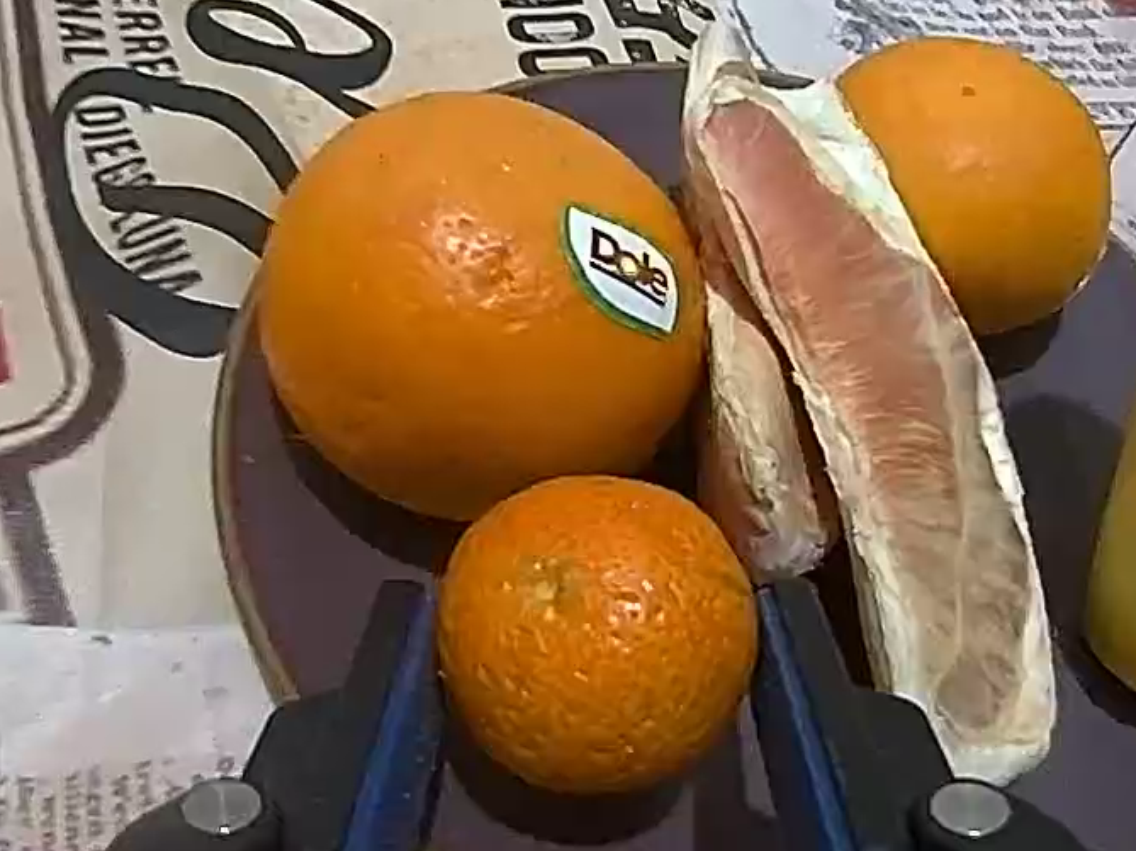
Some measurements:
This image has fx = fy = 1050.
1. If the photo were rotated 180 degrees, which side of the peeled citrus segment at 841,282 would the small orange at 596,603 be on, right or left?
Right.
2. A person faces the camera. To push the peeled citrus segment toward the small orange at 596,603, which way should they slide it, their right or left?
Right.
